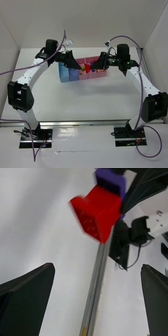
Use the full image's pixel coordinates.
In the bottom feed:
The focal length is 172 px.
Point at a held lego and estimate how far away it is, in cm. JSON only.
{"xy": [98, 214], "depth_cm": 14.9}
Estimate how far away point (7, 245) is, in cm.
35.7
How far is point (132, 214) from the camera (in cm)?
82.0
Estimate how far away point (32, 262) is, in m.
0.392
